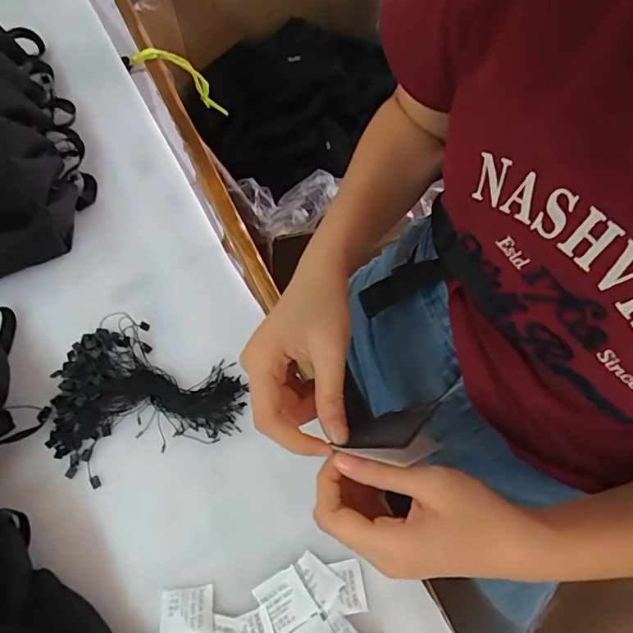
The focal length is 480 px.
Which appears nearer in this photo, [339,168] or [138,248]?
[138,248]

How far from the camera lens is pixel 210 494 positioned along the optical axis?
41.6 centimetres

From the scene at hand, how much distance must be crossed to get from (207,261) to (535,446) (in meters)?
0.35

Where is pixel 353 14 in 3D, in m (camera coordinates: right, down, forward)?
(0.087, -0.705, 1.116)

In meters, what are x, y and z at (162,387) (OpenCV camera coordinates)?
(-0.142, 0.066, 0.442)

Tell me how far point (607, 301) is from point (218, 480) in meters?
0.33

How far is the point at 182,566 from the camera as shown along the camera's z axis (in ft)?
1.29

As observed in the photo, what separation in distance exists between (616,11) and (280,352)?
235 millimetres

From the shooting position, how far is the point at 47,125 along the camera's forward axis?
50.9cm

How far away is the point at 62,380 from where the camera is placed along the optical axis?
0.45 metres

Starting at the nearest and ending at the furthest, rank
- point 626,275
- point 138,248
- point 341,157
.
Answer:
point 626,275
point 138,248
point 341,157

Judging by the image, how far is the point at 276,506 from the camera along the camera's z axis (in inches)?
16.17

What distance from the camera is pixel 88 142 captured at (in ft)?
1.72

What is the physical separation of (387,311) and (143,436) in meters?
0.25

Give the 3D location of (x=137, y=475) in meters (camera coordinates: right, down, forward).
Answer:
(-0.158, 0.140, 0.422)

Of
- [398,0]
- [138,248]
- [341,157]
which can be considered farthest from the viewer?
[341,157]

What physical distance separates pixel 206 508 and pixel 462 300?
0.905 ft

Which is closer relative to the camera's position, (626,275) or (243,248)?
(626,275)

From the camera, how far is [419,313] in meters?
0.41

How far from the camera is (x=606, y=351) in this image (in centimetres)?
26.0

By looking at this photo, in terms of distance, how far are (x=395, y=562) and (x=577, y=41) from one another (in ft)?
0.90

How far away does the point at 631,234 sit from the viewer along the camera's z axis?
238mm

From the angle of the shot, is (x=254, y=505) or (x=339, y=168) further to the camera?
(x=339, y=168)
